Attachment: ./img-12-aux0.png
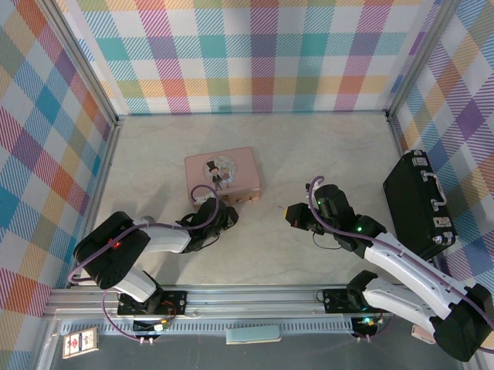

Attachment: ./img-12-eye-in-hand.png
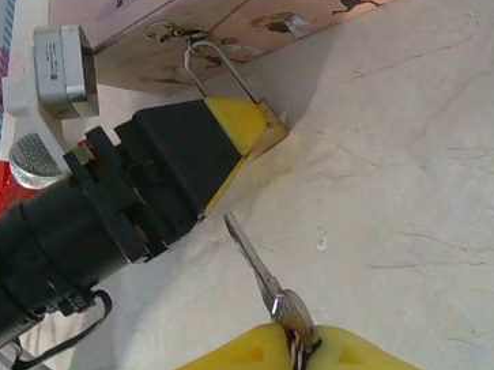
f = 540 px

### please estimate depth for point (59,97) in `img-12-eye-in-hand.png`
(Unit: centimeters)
about 28cm

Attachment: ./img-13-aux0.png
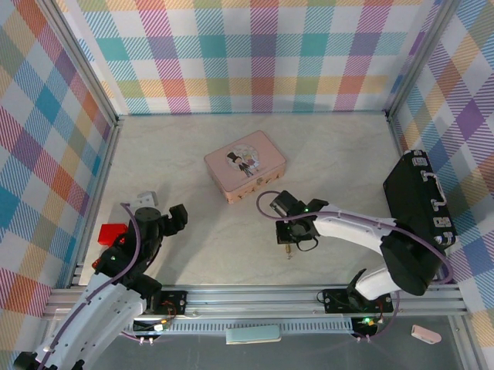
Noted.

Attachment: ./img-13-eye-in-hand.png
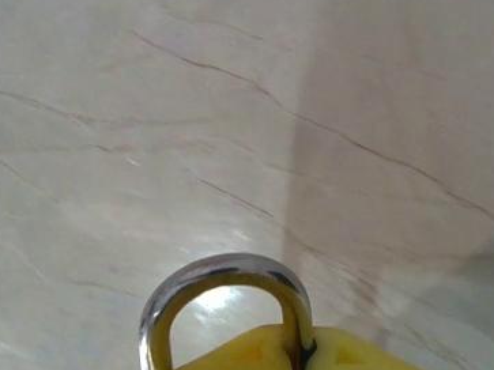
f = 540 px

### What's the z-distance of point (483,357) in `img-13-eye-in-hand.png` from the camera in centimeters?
about 11cm

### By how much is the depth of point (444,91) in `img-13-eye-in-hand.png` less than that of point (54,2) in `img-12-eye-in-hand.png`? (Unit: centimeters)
26cm

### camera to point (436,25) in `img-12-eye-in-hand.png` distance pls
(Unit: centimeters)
about 24cm

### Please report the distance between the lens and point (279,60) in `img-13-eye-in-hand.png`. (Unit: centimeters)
about 10cm

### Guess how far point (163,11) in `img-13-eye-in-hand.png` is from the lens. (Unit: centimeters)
about 11cm

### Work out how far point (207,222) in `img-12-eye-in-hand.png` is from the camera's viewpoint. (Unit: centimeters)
about 36cm

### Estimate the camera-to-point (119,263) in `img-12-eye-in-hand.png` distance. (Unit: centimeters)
about 27cm

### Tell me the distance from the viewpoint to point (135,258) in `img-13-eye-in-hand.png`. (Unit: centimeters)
about 13cm

